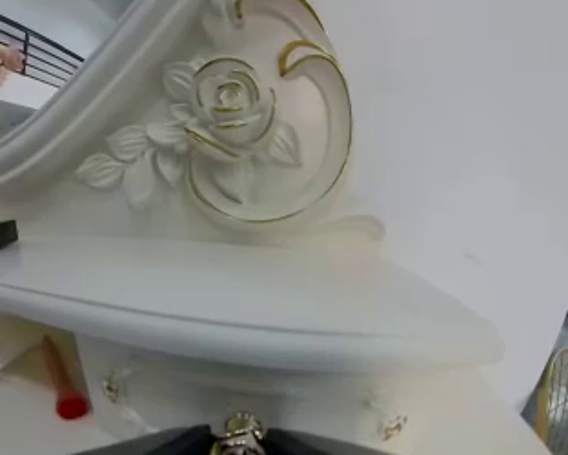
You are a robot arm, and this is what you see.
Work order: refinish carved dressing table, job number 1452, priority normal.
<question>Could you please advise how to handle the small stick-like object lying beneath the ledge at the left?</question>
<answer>Grip it gently around the middle and draw it straight out so that it doesn't knock the furniture.</answer>
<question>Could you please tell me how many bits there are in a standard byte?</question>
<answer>Eight bits</answer>
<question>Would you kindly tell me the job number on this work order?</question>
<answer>1452</answer>
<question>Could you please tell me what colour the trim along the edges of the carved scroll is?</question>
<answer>Gold</answer>
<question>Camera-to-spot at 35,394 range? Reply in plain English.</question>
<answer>11.5 centimeters from the camera.</answer>
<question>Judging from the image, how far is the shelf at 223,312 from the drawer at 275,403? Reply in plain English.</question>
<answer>I'd say 4.8 centimeters.</answer>
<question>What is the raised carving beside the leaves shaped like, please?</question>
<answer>It is shaped like a rose in bloom.</answer>
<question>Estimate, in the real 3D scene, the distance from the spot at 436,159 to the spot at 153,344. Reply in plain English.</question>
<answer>approx 22.9 centimeters</answer>
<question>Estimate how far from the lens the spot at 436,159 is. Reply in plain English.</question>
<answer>About 21.1 centimeters.</answer>
